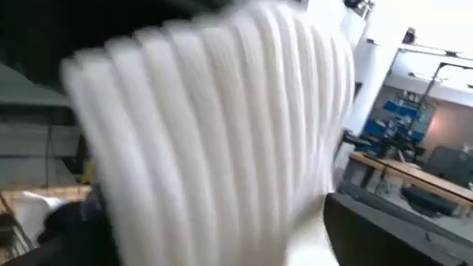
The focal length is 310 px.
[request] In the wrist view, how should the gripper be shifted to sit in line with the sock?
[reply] left 0.9 centimeters; up 3.1 centimeters
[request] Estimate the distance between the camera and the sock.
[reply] approximately 7.6 centimeters
